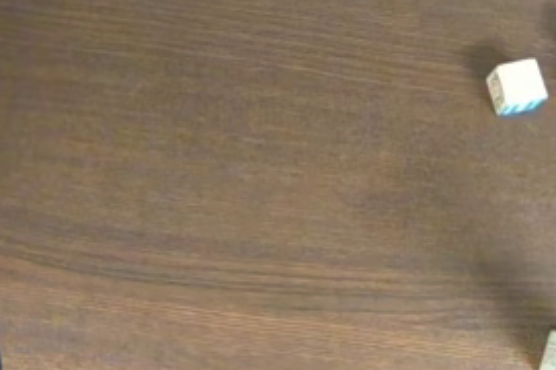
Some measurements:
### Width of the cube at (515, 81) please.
3.8 centimetres.

